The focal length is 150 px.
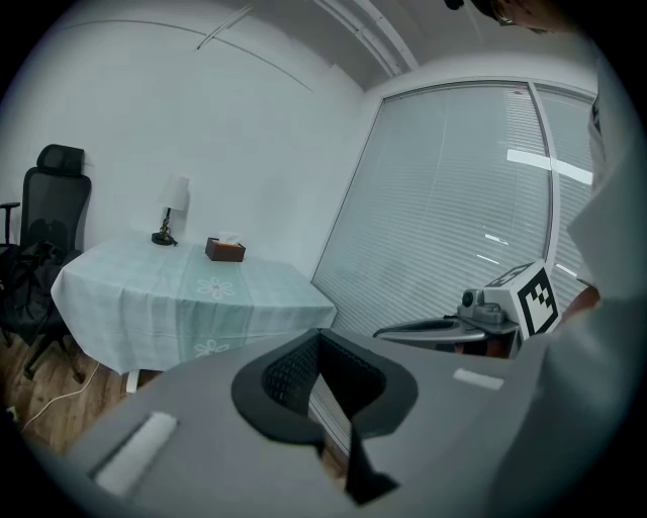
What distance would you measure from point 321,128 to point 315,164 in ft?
0.99

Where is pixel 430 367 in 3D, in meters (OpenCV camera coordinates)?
(0.046, 0.047, 0.049)

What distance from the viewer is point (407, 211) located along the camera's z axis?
69.6 cm

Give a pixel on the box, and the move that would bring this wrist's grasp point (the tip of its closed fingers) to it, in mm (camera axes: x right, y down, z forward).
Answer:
(224,249), offset (-560, -102, 663)

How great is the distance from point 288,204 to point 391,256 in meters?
0.82

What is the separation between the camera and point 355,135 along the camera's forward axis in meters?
1.00

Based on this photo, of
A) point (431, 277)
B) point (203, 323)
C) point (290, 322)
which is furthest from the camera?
point (290, 322)

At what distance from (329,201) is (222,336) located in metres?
1.06

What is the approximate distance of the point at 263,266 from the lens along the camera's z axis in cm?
98.5

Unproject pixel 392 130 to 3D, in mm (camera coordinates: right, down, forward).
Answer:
(486, -895, 824)

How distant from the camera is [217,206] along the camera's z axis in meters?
0.83

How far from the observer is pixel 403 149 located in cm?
75.1

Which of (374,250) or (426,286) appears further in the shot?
(374,250)

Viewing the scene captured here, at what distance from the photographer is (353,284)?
85.6 cm

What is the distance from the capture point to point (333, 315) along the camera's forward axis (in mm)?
886

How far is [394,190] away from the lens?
2.517ft

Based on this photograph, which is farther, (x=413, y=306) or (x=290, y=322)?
(x=290, y=322)

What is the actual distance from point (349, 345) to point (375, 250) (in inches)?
30.34
